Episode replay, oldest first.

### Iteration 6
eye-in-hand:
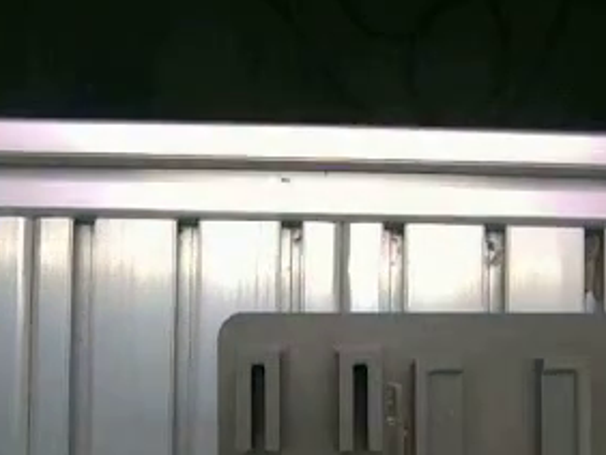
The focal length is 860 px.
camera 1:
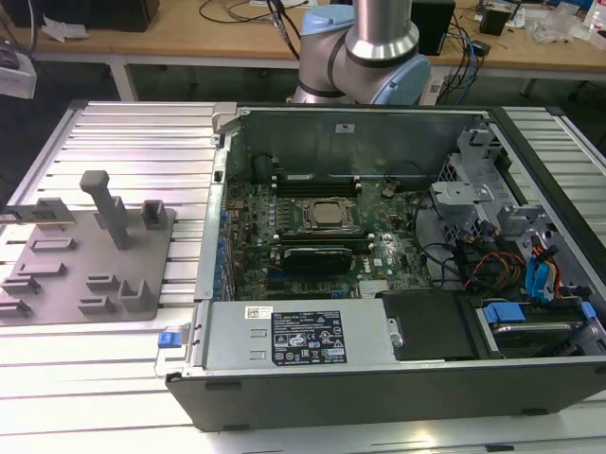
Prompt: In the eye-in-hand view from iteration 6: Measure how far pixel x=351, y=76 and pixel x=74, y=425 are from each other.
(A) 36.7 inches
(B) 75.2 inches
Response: (A) 36.7 inches

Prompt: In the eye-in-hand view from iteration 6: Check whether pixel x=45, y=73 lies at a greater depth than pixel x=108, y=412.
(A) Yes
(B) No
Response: (A) Yes


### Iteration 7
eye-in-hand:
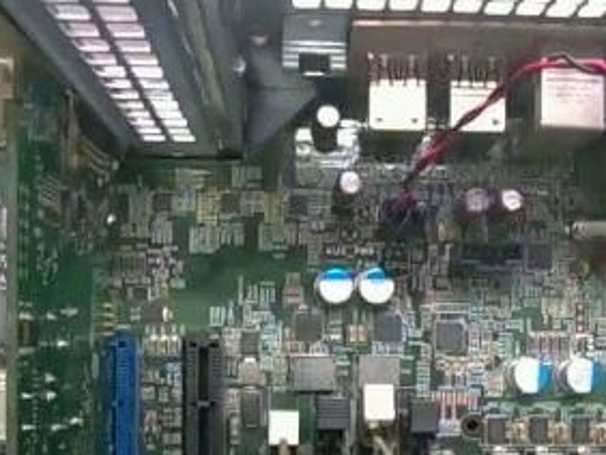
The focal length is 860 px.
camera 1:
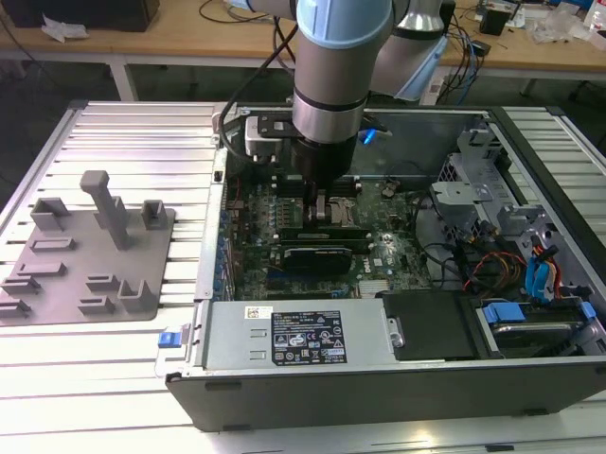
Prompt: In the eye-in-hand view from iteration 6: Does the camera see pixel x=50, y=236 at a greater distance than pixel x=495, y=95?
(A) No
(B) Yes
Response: (A) No

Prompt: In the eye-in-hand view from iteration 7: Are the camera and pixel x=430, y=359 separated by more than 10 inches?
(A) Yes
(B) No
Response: (B) No

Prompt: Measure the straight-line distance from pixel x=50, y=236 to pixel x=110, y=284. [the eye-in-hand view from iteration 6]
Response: 1.2 inches.

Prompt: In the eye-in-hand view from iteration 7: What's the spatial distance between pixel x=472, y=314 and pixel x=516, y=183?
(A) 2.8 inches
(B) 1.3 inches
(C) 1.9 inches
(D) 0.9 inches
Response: (B) 1.3 inches

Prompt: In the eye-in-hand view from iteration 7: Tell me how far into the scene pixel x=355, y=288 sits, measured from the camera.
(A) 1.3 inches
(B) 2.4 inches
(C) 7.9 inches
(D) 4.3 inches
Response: (C) 7.9 inches

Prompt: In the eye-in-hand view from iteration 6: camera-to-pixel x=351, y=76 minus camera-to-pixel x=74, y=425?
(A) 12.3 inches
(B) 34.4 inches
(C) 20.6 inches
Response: (B) 34.4 inches

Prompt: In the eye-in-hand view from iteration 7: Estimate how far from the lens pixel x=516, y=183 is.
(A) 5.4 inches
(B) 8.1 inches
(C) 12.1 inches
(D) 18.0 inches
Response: (B) 8.1 inches

